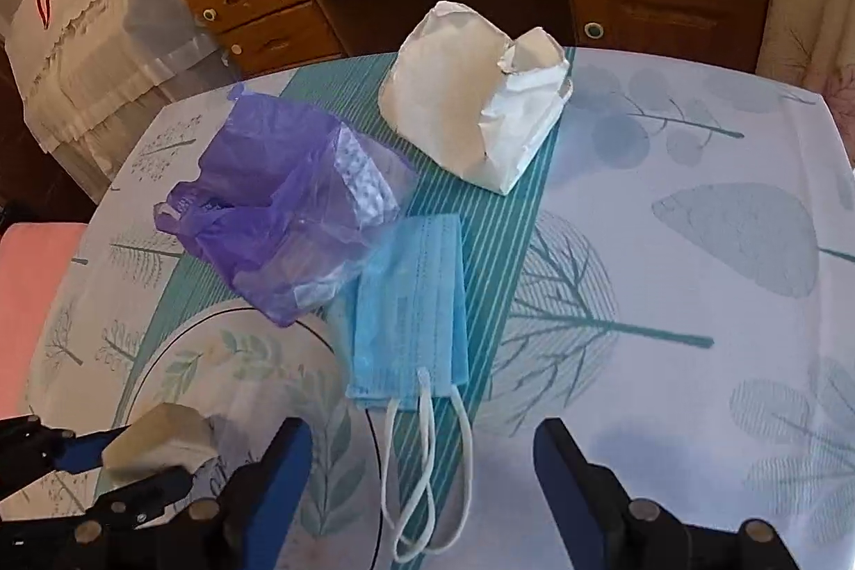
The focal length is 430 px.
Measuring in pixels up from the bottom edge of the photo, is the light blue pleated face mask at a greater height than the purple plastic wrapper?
No.
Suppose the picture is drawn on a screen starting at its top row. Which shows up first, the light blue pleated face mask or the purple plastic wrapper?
The purple plastic wrapper.
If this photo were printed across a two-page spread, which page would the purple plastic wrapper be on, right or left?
Left.
